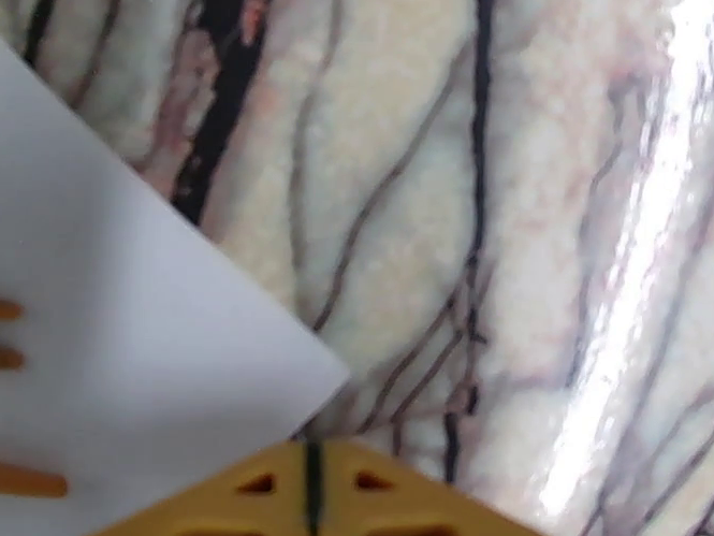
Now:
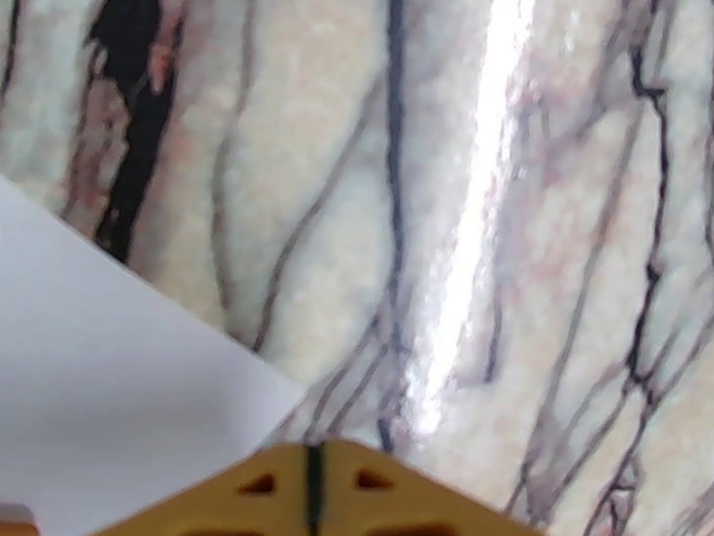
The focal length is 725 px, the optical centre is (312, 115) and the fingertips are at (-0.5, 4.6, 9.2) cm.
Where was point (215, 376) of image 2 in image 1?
[265, 347]
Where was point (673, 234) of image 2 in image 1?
out of view
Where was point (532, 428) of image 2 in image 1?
[614, 448]
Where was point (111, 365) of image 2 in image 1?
[170, 319]
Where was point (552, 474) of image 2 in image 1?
[632, 506]
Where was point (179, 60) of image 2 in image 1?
[270, 15]
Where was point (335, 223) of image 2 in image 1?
[415, 191]
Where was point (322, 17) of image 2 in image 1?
out of view
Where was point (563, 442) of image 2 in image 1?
[647, 469]
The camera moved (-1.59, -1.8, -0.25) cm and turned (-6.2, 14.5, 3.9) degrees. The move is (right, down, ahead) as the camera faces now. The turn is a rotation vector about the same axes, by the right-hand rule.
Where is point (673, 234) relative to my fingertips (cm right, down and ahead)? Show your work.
In image 1: out of view, so can't triangulate
Depth by eye ≈ 12.7 cm
Right of the camera ≈ 7.1 cm
Down from the camera ≈ 2.3 cm
From the fingertips = (right, down, depth) − fingertips = (7.1, 2.3, 12.7) − (-0.5, 4.6, 9.2) = (7.6, -2.3, 3.5) cm
Would the fingertips close on that exact spot? no
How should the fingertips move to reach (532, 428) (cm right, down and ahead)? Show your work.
In image 1: (614, 448)
Lens distortion: too large to triangulate
Depth by eye ≈ 12.8 cm
Right of the camera ≈ 4.4 cm
Down from the camera ≈ 6.2 cm
From the fingertips = (right, down, depth) − fingertips = (4.4, 6.2, 12.8) − (-0.5, 4.6, 9.2) = (4.9, 1.6, 3.6) cm
Would the fingertips close on that exact spot? no
